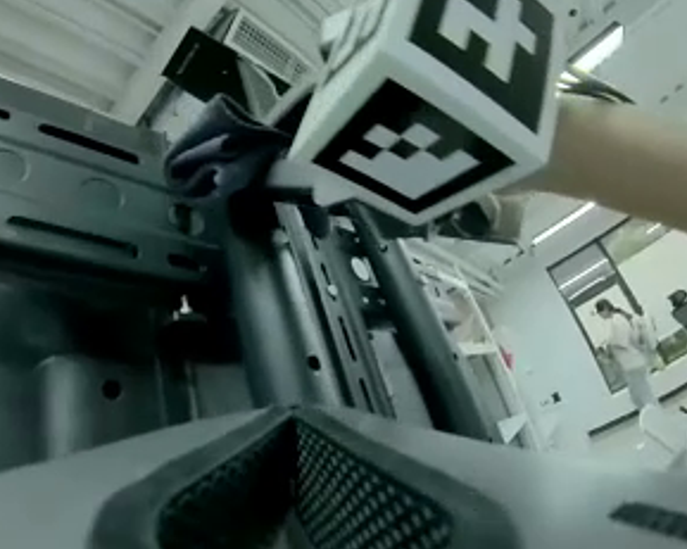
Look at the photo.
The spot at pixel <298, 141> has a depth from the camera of 5.0 inches.
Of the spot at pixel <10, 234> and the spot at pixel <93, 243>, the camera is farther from the spot at pixel <93, 243>.
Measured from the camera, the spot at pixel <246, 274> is 8.7 inches away.
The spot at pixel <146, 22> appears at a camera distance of 46.2 inches.
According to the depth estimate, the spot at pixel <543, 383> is 184.2 inches from the camera.
